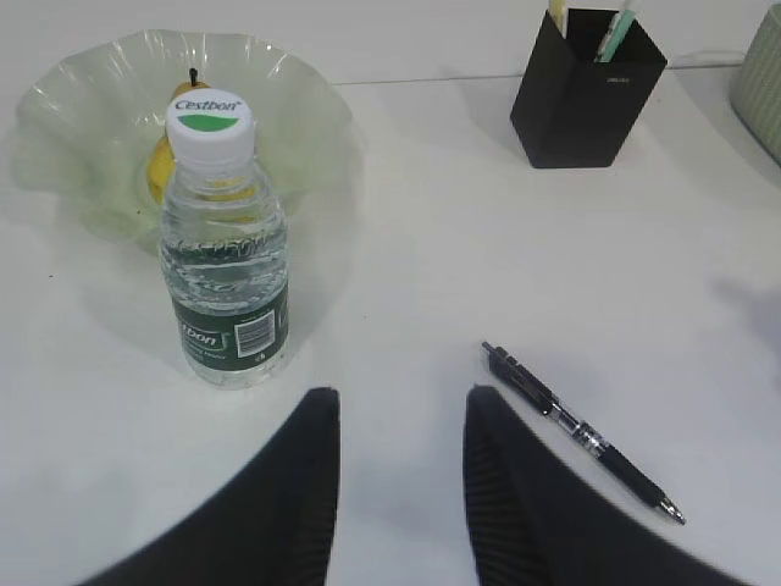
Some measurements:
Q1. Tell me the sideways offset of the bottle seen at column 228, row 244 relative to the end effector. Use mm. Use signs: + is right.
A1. -73

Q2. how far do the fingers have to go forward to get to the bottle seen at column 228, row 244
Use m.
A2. 0.143

